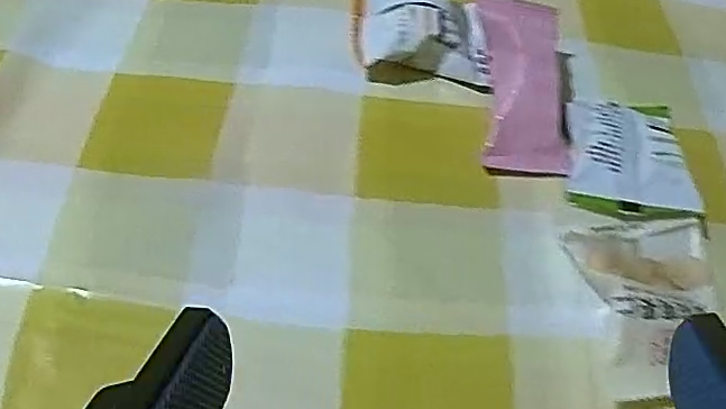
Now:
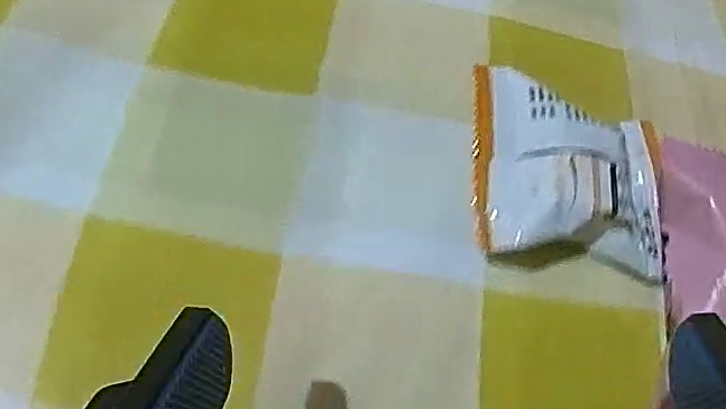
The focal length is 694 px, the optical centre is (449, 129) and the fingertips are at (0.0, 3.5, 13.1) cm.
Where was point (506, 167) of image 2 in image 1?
[372, 20]
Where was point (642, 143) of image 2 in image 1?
[477, 10]
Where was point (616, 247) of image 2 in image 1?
[453, 67]
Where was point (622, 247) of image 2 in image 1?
[457, 66]
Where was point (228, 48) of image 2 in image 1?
out of view
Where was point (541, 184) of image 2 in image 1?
[392, 25]
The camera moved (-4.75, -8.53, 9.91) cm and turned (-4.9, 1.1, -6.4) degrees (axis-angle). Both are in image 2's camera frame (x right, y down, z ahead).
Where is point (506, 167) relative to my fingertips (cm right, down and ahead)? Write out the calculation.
Same point in image 1: (372, 20)
Lens distortion: small
Without the rotation = (372, 20) rotated by (4.9, -1.1, 6.4) degrees = (373, -51)
Shift in y = -51 - 167 = -218 px
Pixels from centre = -51 - 129 = -180 px
Depth = (focal length * move down - pixels from centre * move ahead) / shift = (694 * (-8.53) - (-180) * 9.91) / (-218) = (-5919.82 - (-1783.8)) / (-218) = -4136.02 / (-218) = 19.0 cm
Right of the camera = (x - centre x) * depth / focal length = (506 - 449) * 19.0 / 694 = 1.6 cm
Down from the camera = (y - centre y) * depth / focal length = (167 - 129) * 19.0 / 694 = 1.0 cm
Offset = (right, down, depth) - fingertips = (1.6, 1.0, 19.0) - (0.0, 3.5, 13.1) = (1.6, -2.5, 5.9) cm
Would closing now pinch that exact spot? no
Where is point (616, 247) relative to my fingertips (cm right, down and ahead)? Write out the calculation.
Same point in image 1: (453, 67)
Lens distortion: small
Without the rotation = (453, 67) rotated by (4.9, -1.1, 6.4) degrees = (450, 7)
Shift in y = 7 - 247 = -240 px
Pixels from centre = 7 - 129 = -122 px
Depth = (focal length * move down - pixels from centre * move ahead) / shift = (694 * (-8.53) - (-122) * 9.91) / (-240) = (-5919.82 - (-1209.02)) / (-240) = -4710.8 / (-240) = 19.6 cm
Right of the camera ≈ 4.9 cm
Down from the camera ≈ 3.4 cm
Offset = (right, down, depth) - fingertips = (4.9, 3.4, 19.6) - (0.0, 3.5, 13.1) = (4.9, -0.1, 6.5) cm
Would closing now pinch that exact spot? no
